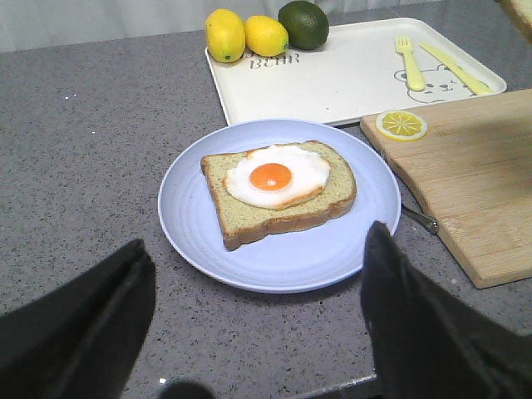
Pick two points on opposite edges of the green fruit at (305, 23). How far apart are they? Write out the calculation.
Real size: about 6.3 cm
Edge pixels: (288, 32), (325, 14)
Size in pixels = sqrt((325 - 288)^2 + (32 - 14)^2) = 41 px
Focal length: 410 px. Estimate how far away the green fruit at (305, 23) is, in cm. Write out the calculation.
Depth = focal length * real size / size in pixels = 410 * 6.3 / 41 = 63.0 cm
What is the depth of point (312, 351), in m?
0.30
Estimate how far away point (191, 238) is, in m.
0.36
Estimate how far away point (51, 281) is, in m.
0.35
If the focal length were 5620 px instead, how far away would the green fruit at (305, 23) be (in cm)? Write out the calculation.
Depth = focal length * real size / size in pixels = 5620 * 6.3 / 41 = 863.6 cm
